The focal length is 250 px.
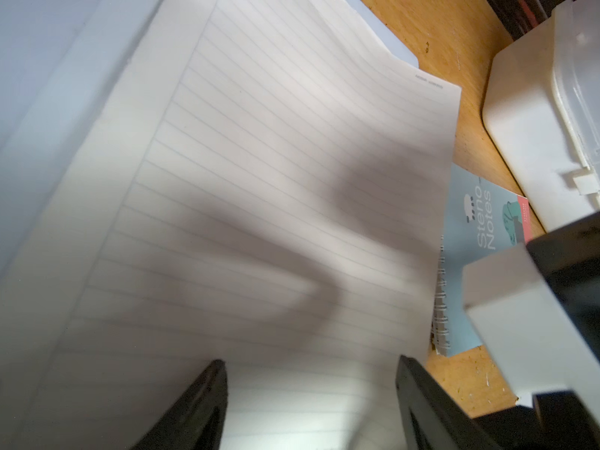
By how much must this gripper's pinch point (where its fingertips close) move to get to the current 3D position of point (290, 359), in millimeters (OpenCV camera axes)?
(-7, 9, 26)

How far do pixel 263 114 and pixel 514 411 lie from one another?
0.170 meters

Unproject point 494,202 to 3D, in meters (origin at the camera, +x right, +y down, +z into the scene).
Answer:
(0.213, -0.023, 0.270)

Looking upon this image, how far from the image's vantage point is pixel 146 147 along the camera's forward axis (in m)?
0.095

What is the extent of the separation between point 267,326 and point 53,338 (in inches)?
2.84

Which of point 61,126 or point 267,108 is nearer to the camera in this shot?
point 61,126

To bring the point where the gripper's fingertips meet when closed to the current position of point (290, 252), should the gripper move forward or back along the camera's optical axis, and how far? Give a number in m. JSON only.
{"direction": "forward", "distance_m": 0.028}

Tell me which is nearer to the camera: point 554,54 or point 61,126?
point 61,126

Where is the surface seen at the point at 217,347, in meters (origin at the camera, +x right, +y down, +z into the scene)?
(-0.034, 0.047, 0.104)

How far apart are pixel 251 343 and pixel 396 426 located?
4.47 inches

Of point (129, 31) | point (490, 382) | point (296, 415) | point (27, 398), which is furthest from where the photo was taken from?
point (490, 382)

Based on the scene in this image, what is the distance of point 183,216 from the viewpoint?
0.100 meters

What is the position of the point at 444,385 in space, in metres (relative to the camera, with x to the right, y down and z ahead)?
(0.110, 0.115, 0.188)

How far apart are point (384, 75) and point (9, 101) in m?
0.194

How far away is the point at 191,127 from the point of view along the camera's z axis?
104 millimetres

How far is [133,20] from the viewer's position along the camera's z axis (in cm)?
9.9

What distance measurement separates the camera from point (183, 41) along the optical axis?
4.20 inches

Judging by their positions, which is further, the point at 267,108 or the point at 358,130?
the point at 358,130

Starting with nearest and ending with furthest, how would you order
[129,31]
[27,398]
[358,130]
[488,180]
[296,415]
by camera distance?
[27,398] < [129,31] < [296,415] < [358,130] < [488,180]

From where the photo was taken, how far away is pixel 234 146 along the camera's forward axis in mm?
112

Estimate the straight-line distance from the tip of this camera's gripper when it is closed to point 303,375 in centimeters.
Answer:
3.4

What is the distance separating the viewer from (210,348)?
4.05 inches

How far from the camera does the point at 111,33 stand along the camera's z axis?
0.095 meters

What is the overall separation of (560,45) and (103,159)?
392 mm

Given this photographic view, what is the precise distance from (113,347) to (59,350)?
1.4cm

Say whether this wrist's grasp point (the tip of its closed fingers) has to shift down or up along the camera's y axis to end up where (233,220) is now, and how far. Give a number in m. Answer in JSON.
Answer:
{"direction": "up", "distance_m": 0.053}

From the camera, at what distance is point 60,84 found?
8.7 centimetres
